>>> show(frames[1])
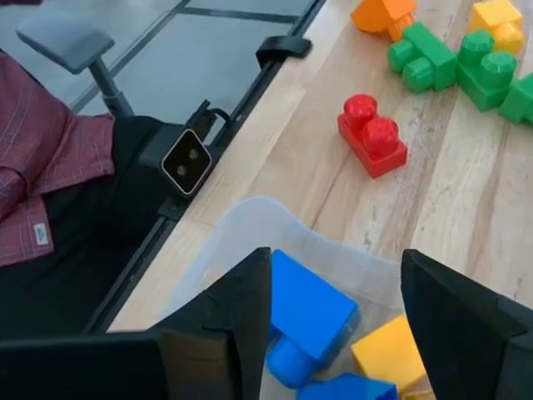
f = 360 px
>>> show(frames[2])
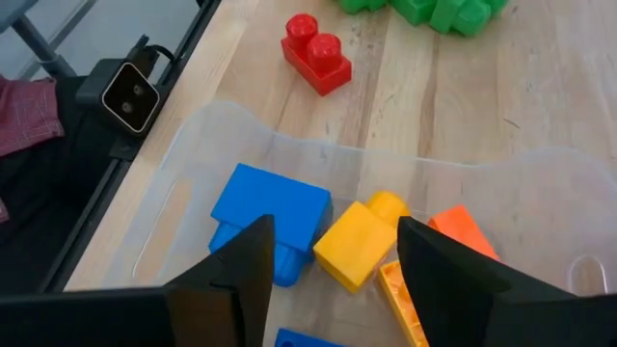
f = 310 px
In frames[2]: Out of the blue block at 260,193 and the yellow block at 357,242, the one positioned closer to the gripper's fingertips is the yellow block.
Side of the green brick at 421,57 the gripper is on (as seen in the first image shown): left
